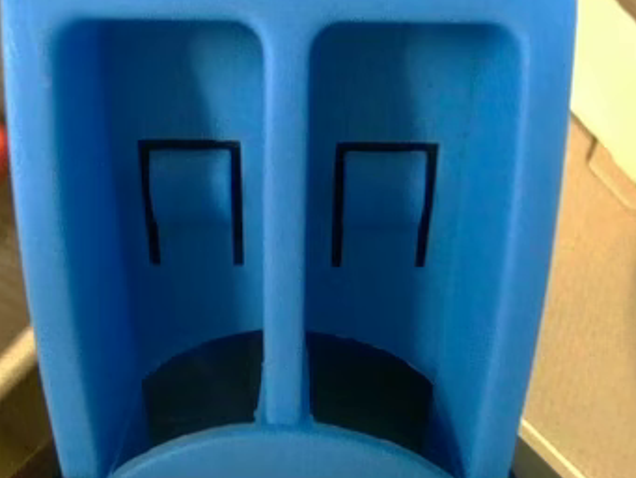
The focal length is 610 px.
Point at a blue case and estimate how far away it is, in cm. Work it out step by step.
Position in the image: (288, 118)
Edge pixels: (23, 253), (549, 253)
Size in pixels = 549 - 23 = 526 px
True size ≈ 5.2 cm
Depth = focal length * true size / size in pixels = 610 * 5.2 / 526 = 6.0 cm
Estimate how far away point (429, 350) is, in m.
0.076
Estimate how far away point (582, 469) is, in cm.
18.1
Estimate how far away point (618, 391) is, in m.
0.199
